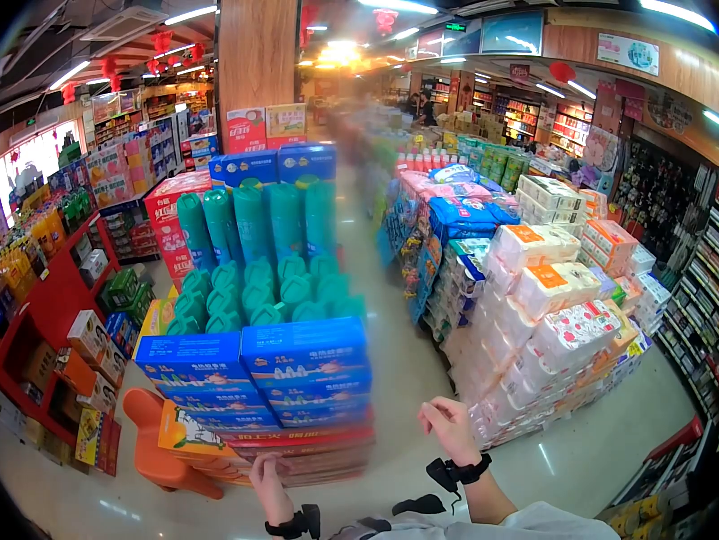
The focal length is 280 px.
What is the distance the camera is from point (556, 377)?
77.6 cm

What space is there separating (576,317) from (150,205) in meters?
1.589

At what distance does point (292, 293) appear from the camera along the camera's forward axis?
48.2cm

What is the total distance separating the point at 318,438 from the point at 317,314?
0.395 meters

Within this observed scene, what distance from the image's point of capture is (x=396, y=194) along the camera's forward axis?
221.4 cm

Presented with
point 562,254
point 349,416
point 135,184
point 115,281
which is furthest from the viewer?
point 135,184

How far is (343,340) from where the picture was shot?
0.378m

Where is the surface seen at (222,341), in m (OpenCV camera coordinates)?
(-0.196, 0.102, 0.352)

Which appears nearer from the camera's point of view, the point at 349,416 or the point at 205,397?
the point at 205,397

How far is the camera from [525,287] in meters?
0.901

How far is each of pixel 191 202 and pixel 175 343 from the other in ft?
1.077

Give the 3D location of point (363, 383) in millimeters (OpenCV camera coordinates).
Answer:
(7, 195, 448)

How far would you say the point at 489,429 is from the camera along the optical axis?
3.296ft

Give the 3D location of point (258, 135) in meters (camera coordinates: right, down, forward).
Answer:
(-0.657, -0.863, 1.551)

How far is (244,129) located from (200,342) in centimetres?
161.5

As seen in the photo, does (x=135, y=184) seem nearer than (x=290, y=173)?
No

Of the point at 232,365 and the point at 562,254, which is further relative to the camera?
the point at 562,254

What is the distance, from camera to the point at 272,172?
0.547m

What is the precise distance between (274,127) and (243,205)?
1.307m

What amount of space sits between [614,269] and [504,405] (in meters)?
1.170

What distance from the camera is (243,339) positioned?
35.8 centimetres

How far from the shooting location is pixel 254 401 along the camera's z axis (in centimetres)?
41.7

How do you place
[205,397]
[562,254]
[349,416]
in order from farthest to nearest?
[562,254] → [349,416] → [205,397]
